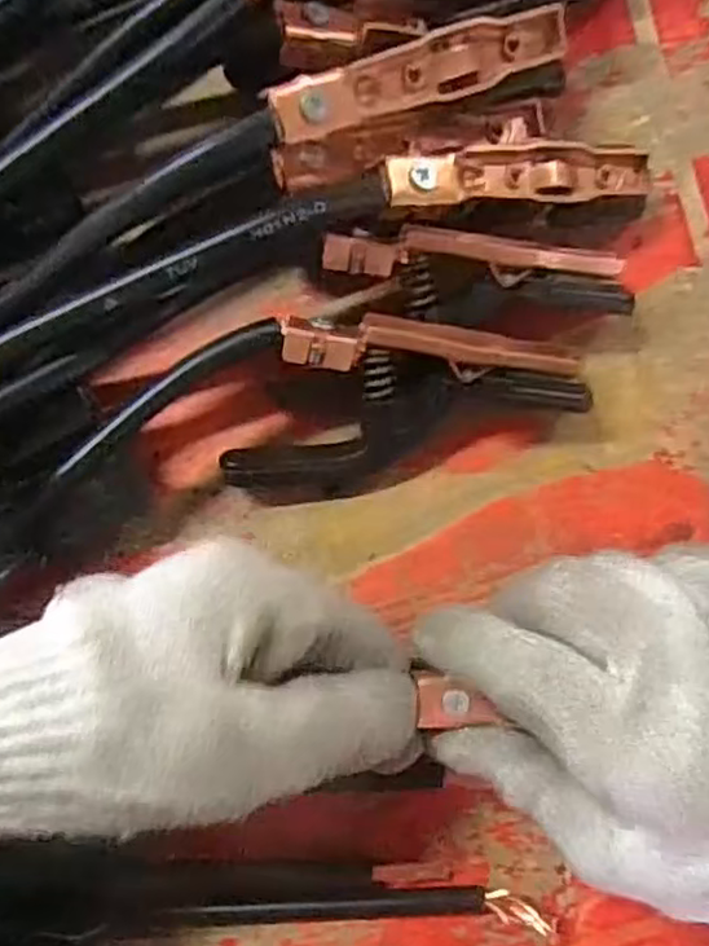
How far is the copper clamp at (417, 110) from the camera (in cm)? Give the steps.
Edges: (273, 151), (567, 48)
Actual size ≈ 9.2 cm
Size in pixels = √((567 - 273)² + (151 - 48)²) = 312 px
Focal length ≈ 820 px
Distance from the camera = focal length · actual size / size in pixels = 820 · 9.2 / 312 = 24.2 cm
